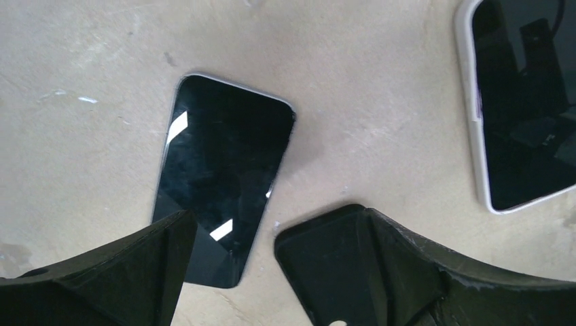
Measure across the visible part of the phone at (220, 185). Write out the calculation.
Real size ≈ 6.8 cm
Edges: (162, 167), (267, 200)
Size in pixels = √((267 − 162)² + (200 − 167)²) = 110 px
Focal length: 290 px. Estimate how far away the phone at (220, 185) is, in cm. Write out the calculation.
Distance = focal length × real size / size in pixels = 290 × 6.8 / 110 = 17.9 cm
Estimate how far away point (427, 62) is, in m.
0.172
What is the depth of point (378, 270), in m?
0.120
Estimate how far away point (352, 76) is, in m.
0.171
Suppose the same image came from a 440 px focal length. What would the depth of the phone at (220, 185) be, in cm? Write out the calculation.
Distance = focal length × real size / size in pixels = 440 × 6.8 / 110 = 27.2 cm
